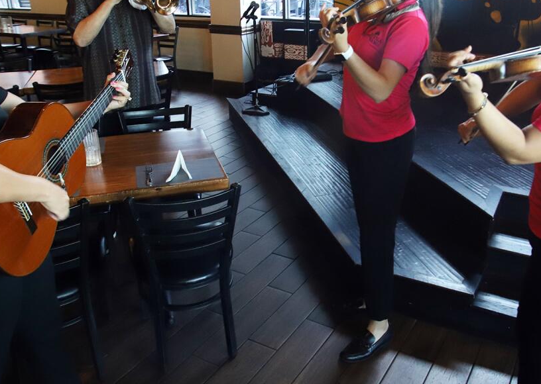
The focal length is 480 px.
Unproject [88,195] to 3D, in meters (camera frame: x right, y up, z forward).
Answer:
(-0.70, -0.01, 1.89)

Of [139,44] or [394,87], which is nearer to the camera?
[394,87]

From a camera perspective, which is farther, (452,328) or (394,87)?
(452,328)

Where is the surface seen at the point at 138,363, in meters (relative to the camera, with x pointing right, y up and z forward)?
(-0.57, -0.74, 2.11)

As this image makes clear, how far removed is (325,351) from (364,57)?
1263mm

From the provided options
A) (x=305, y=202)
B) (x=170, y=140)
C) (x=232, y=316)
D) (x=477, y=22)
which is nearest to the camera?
(x=232, y=316)

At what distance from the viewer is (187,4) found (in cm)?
736

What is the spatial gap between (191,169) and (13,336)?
3.04 feet

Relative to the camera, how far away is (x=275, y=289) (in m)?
2.60

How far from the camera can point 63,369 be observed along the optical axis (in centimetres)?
162

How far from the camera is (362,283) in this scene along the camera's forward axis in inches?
95.9

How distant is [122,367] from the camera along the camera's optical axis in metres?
2.08

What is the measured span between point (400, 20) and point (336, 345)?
54.9 inches

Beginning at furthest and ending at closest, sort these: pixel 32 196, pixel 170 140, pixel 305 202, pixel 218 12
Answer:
pixel 218 12
pixel 305 202
pixel 170 140
pixel 32 196

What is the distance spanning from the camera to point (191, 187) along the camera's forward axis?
1.96 meters

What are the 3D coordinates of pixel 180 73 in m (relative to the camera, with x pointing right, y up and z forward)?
(-1.43, 1.87, 7.67)

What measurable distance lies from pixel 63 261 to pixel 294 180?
2.01m

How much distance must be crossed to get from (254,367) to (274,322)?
12.2 inches

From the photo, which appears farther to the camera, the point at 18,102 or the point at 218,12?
the point at 218,12

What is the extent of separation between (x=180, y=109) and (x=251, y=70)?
404 cm

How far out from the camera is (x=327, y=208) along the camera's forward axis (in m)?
3.07

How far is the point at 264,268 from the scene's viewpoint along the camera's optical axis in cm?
279

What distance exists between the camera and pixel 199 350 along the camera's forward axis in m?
2.17
